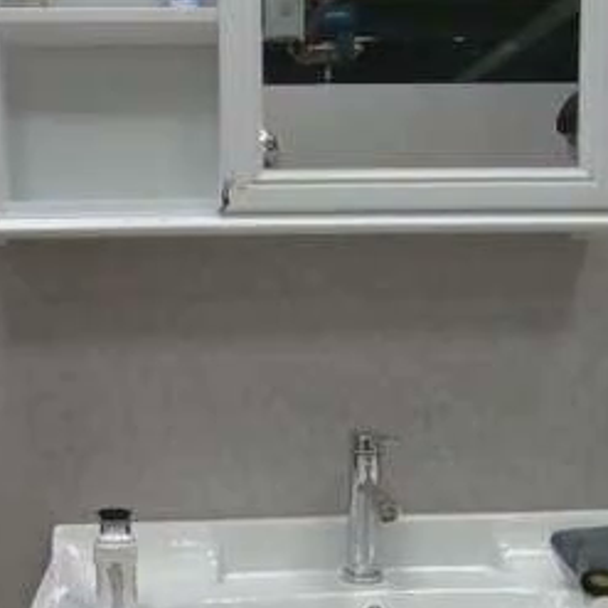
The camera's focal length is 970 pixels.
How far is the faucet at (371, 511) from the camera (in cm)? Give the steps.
Actual size ≈ 19.0 cm
Edge pixels: (368, 582), (376, 435)
Size in pixels = √((376 - 368)² + (582 - 435)²) = 147 px
Depth = focal length · actual size / size in pixels = 970 · 19.0 / 147 = 125.4 cm
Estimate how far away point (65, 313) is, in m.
1.248
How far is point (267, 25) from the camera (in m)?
1.131
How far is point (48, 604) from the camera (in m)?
1.000
